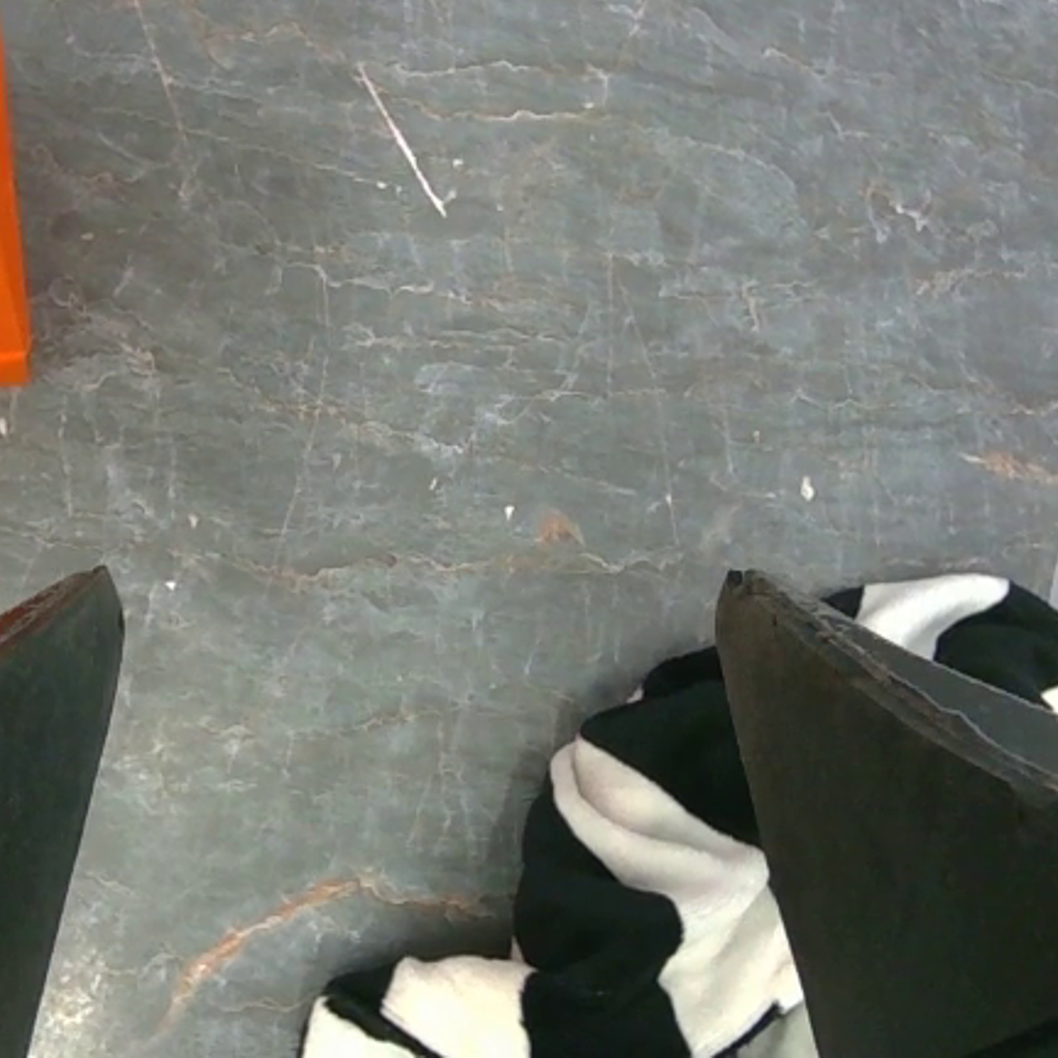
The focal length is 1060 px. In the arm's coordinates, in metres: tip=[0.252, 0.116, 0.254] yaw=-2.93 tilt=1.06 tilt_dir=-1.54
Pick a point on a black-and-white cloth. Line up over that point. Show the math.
Black-and-white cloth: pixel (645, 971)
Going straight down, the gripper lands at: (211, 610)
Error right in the picture ≈ 0.131 m
Error up in the picture ≈ -0.115 m
Picture right, in the arm's axes = (cos(yaw), sin(yaw)) = (cos(-2.93), sin(-2.93)) = (-0.978, -0.210)
Picture up, in the arm's axes = (-sin(yaw), cos(yaw)) = (0.210, -0.978)
Move = error right × picture right + error up × picture up = 0.131 × (-0.978, -0.210) + (-0.115) × (0.210, -0.978) = (-0.152, 0.085) m
Target = tip + move = (0.252, 0.116) + (-0.152, 0.085) = (0.100, 0.201) m
Length of the move = √((-0.152)² + 0.085²) = 0.174 m
Lined up to begin with (within 0.02 m)? 0.174 ≥ 0.02, so no
